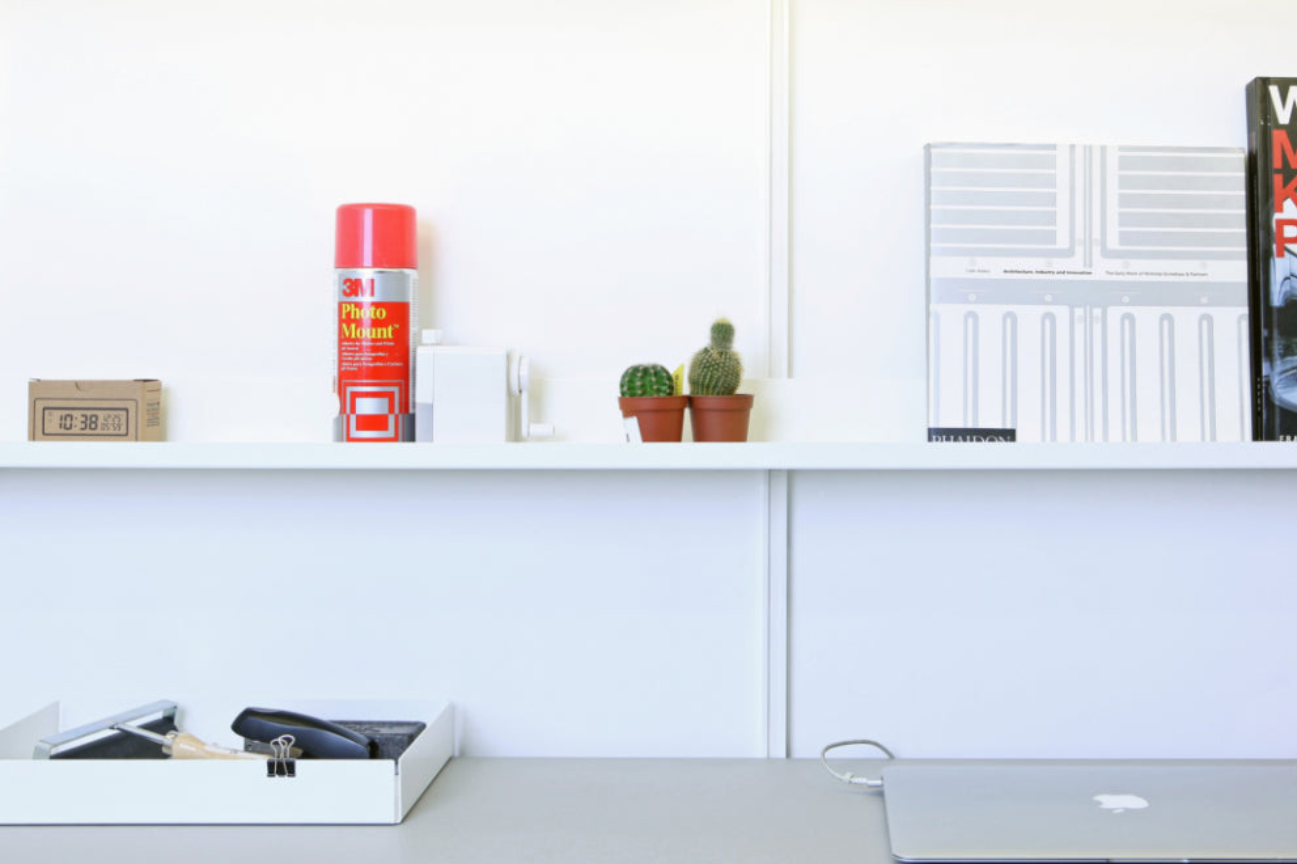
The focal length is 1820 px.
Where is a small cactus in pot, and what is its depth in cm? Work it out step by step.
Position in the image: (717, 388)
Edge pixels: (716, 321), (720, 440)
Span in the image = sqrt((720 - 716)^2 + (440 - 321)^2) = 119 px
Actual span: about 9.2 cm
Depth = focal length * actual span / span in the image = 1820 * 9.2 / 119 = 140.7 cm
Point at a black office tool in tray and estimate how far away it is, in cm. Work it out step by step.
Position in the image: (304, 733)
Edge pixels: (234, 718), (374, 749)
Span in the image = sqrt((374 - 234)^2 + (749 - 718)^2) = 143 px
Actual span: about 10.6 cm
Depth = focal length * actual span / span in the image = 1820 * 10.6 / 143 = 134.9 cm
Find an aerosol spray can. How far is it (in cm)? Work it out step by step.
Position in the image: (376, 321)
Edge pixels: (376, 204), (376, 440)
Span in the image = 440 - 204 = 236 px
Actual span: about 18.2 cm
Depth = focal length * actual span / span in the image = 1820 * 18.2 / 236 = 140.4 cm
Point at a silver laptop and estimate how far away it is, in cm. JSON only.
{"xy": [1123, 813], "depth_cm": 130.2}
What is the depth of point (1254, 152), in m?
1.467
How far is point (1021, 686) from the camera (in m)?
1.507
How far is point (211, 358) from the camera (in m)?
1.475
